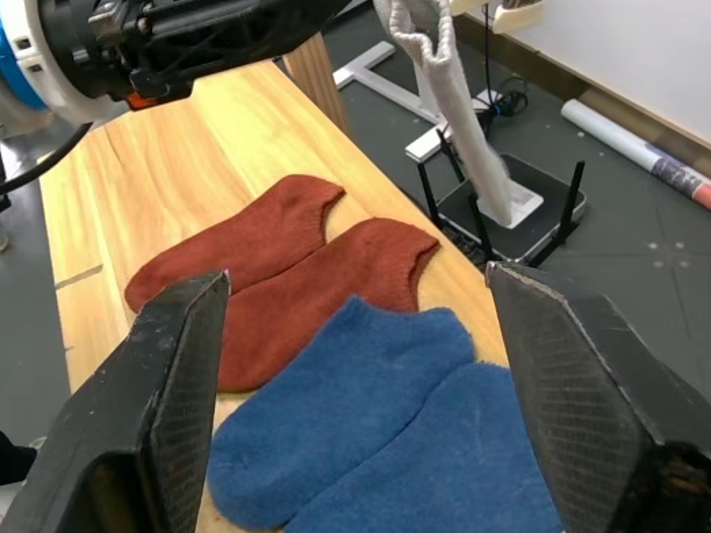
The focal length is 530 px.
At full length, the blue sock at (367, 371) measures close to 16.8 centimeters.
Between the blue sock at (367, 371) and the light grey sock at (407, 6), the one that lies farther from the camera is the blue sock.
